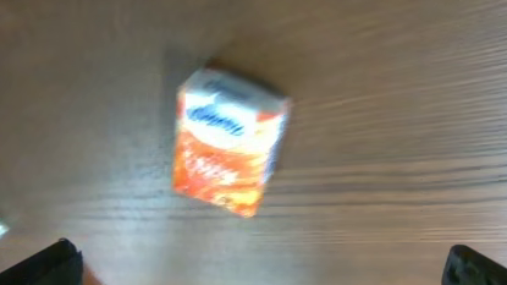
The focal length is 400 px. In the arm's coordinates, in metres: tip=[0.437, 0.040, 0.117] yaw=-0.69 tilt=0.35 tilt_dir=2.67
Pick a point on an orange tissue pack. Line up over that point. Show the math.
Orange tissue pack: pixel (232, 113)
Spot straight below the gripper: (346, 76)
Gap right in the image ≈ -0.051 m
Gap up in the image ≈ -0.017 m
Image right, in the arm's axes = (cos(yaw), sin(yaw)) = (cos(-0.69), sin(-0.69)) = (0.771, -0.637)
Image up, in the arm's axes = (-sin(yaw), cos(yaw)) = (0.637, 0.771)
Move = gap right · image right + gap up · image up = -0.051 · (0.771, -0.637) + (-0.017) · (0.637, 0.771) = (-0.050, 0.019) m
Target = tip + move = (0.437, 0.040) + (-0.050, 0.019) = (0.387, 0.059) m
Distance to move = √((-0.050)² + 0.019²) = 0.053 m
Lined up before moving (within 0.02 m)? 0.053 ≥ 0.02, so no
